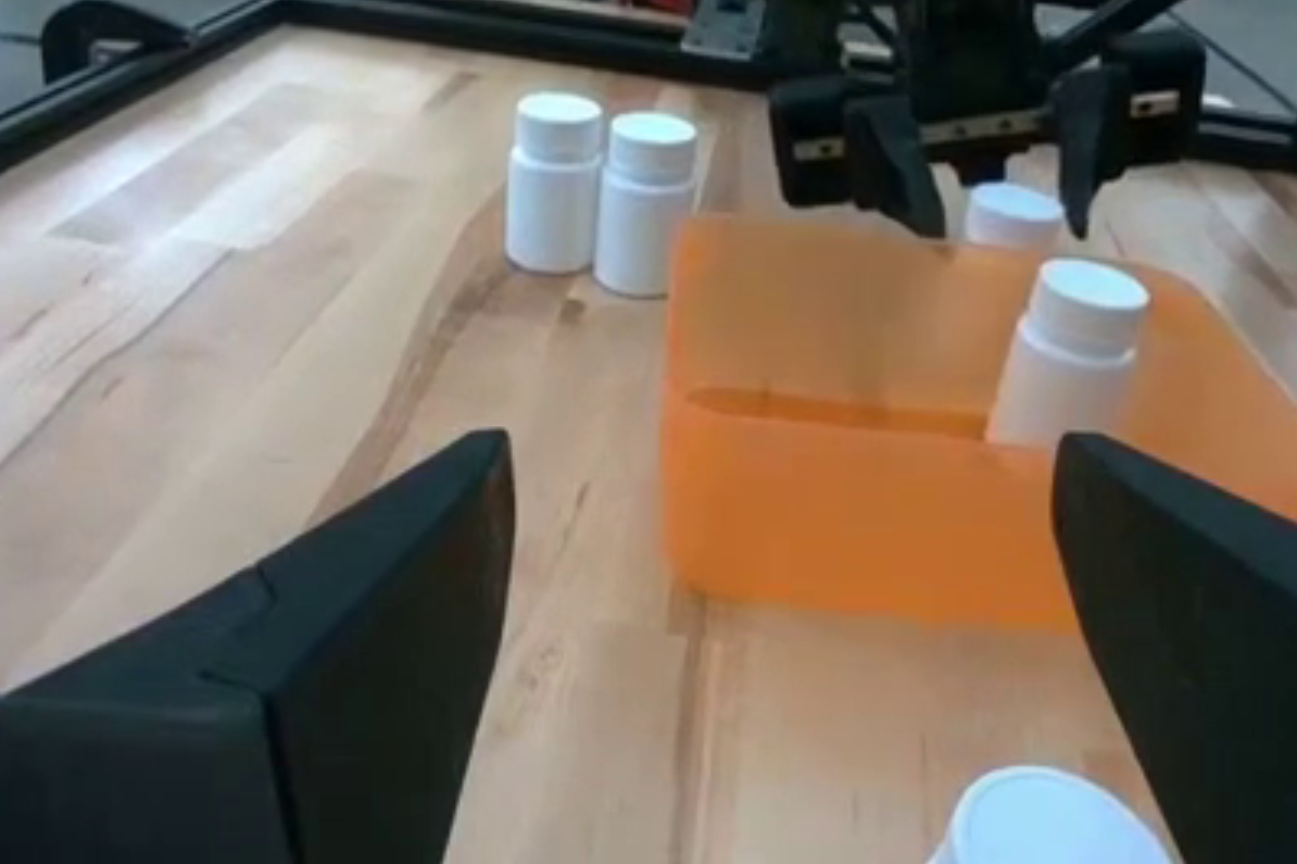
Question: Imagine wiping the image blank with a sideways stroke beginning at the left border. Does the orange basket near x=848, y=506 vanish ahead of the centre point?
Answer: no

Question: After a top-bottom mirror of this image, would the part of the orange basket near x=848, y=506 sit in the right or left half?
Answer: right

